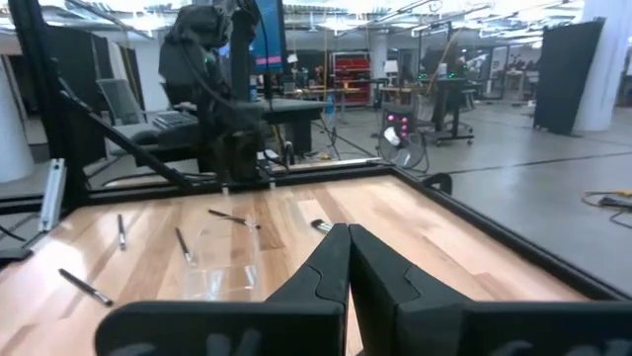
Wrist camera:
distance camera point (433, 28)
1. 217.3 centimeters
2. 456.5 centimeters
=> 2
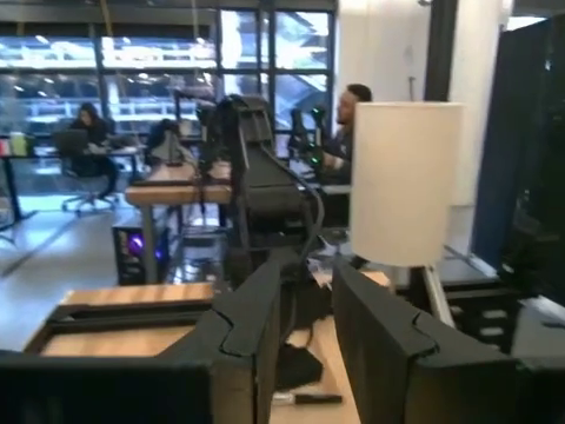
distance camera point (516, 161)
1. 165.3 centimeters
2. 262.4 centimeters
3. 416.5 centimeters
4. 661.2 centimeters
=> 2
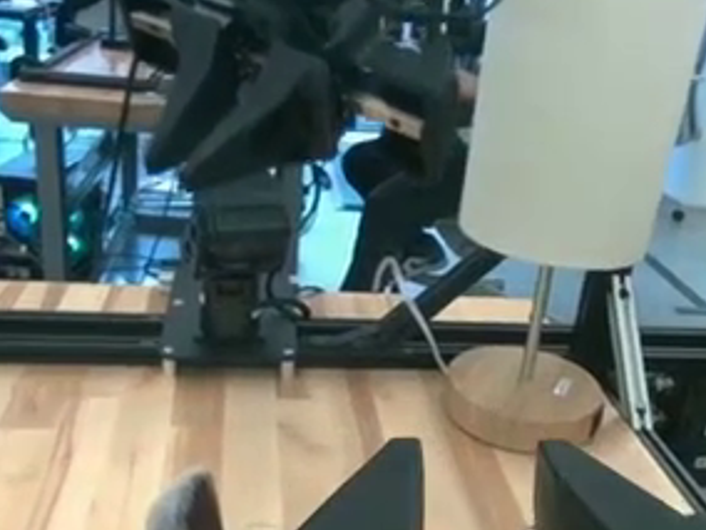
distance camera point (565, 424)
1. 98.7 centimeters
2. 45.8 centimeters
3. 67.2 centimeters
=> 3
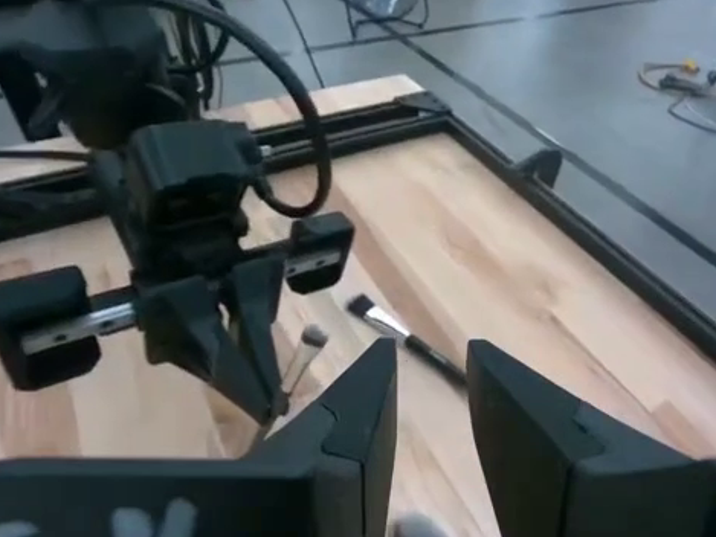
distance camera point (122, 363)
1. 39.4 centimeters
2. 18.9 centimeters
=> 1
